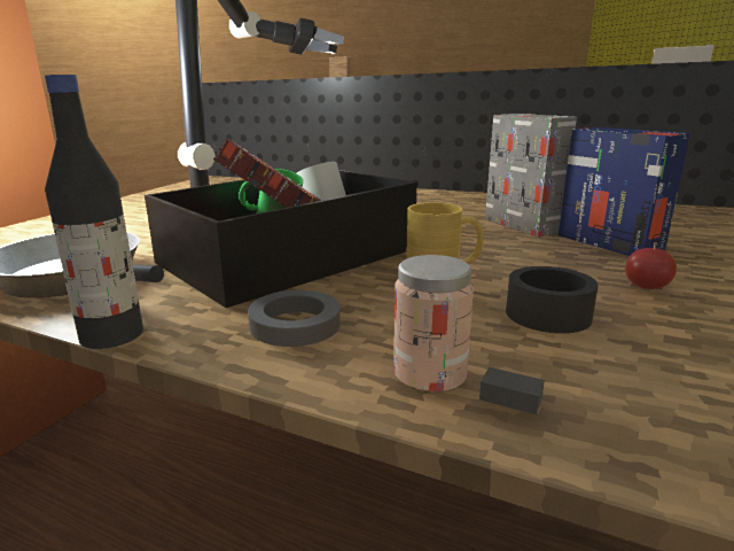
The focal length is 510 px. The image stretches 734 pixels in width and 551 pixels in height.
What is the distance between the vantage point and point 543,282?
27.35 inches

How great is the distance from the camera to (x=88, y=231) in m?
0.53

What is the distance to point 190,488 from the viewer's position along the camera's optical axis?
1310 millimetres

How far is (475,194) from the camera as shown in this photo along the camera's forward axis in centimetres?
136.0

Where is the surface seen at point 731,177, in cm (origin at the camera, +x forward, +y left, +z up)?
(117.2, -77.4, 21.0)

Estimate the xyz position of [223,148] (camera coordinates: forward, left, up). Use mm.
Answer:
(787, 226, 199)

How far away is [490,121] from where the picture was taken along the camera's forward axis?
1317 mm

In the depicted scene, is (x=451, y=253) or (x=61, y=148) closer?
(x=61, y=148)

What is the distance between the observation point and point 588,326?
2.091 ft

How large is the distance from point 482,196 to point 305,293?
0.79m

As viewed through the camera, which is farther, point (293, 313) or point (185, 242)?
point (185, 242)

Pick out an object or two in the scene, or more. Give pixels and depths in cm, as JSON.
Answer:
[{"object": "jar", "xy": [432, 323], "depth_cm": 47.1}, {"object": "box", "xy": [622, 187], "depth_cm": 87.4}, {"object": "mug", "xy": [439, 231], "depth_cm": 71.9}, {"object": "bottle", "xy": [90, 227], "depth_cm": 53.0}]

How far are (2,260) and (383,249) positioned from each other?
24.94 inches

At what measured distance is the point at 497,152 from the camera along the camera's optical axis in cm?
105.0

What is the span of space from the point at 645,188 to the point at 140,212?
1.06 metres

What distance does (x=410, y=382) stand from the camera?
501 millimetres

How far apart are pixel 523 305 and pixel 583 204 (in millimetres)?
397
